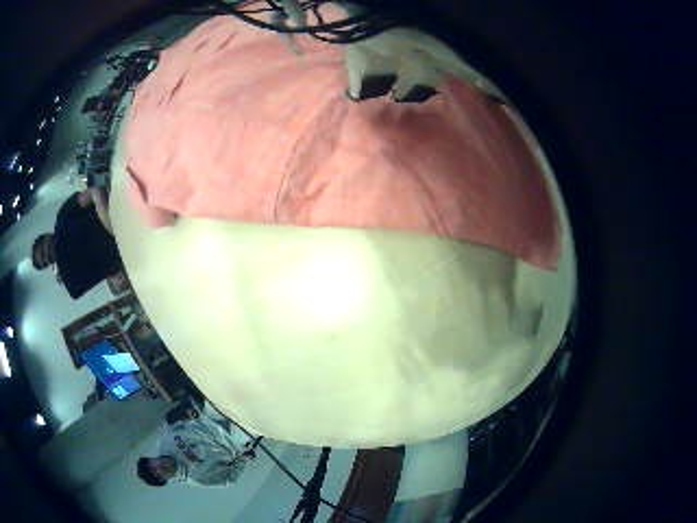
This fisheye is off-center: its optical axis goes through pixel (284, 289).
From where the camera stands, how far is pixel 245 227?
107 millimetres

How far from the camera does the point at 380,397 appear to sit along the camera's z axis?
0.348ft

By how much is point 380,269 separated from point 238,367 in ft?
0.60

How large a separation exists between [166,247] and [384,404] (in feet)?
0.91

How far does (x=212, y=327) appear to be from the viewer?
17.4 cm

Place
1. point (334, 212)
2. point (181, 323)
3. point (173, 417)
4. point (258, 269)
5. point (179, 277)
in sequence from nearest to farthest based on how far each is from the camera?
point (334, 212) → point (258, 269) → point (179, 277) → point (181, 323) → point (173, 417)

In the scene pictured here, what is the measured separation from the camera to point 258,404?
0.20 meters

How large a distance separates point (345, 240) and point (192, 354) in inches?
11.23

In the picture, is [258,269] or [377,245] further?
[258,269]

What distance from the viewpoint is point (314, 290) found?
0.329ft

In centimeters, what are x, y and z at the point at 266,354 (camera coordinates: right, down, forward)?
(-1.7, 6.0, 14.6)

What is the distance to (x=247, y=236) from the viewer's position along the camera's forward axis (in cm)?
10.8

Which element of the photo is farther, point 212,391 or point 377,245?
point 212,391

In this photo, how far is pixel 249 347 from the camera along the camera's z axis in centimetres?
15.4

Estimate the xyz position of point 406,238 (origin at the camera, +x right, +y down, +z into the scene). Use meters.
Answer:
(0.060, -0.025, 0.067)

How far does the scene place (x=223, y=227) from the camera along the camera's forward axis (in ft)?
0.38

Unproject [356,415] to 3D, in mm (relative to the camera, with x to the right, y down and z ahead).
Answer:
(69, 122, 125)

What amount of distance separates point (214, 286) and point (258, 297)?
1.98 inches

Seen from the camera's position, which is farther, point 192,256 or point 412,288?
point 192,256

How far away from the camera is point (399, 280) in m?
0.07

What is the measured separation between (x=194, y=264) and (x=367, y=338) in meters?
0.16

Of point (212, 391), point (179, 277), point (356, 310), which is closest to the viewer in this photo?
point (356, 310)

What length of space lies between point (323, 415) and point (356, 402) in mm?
51
